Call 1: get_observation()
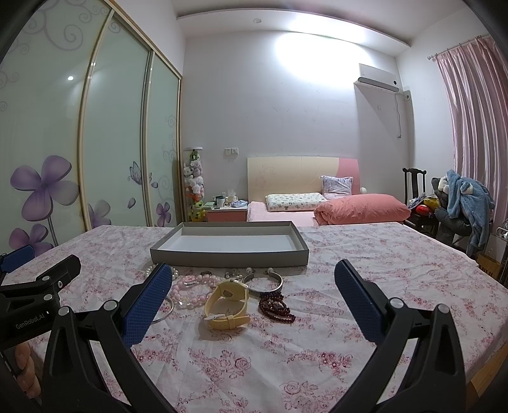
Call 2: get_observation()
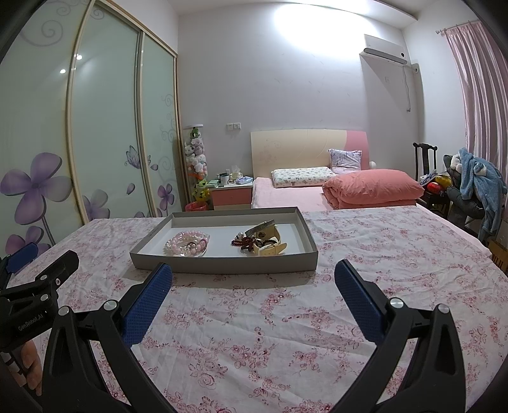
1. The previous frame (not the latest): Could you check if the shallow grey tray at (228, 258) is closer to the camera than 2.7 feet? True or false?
true
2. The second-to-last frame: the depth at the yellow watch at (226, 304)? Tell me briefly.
Roughly 0.9 feet from the viewpoint.
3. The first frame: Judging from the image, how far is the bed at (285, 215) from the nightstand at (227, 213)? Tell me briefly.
Looks like 2.2 feet.
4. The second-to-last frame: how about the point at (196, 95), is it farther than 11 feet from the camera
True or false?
false
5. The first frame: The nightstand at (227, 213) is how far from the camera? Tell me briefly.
7.1 feet.
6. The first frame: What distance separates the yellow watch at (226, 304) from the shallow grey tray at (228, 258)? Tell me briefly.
Looks like 0.4 feet.
